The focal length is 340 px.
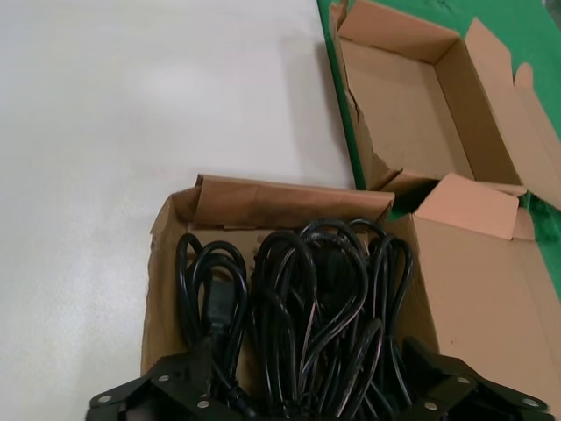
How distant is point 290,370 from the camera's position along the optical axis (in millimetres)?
214

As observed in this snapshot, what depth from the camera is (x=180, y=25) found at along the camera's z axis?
15.04 inches

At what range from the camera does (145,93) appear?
1.093 ft

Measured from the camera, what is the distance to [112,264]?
26.2 cm

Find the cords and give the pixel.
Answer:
(308, 298)

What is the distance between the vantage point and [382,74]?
0.45 m

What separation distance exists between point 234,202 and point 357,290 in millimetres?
113

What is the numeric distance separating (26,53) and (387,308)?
1.280ft

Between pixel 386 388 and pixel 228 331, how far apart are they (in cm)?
12.2

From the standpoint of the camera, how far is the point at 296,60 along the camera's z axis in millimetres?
419

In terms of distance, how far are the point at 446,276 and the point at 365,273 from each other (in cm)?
11.0

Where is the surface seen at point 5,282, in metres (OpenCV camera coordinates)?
(-0.193, 0.049, 0.236)

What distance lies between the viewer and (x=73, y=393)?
223mm

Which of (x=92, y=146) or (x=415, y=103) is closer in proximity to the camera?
(x=92, y=146)

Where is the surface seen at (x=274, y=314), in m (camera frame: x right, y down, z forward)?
(-0.005, 0.068, 0.229)

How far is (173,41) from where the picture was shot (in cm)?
37.1

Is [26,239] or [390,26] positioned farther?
[390,26]

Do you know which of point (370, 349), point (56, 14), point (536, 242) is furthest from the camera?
point (536, 242)
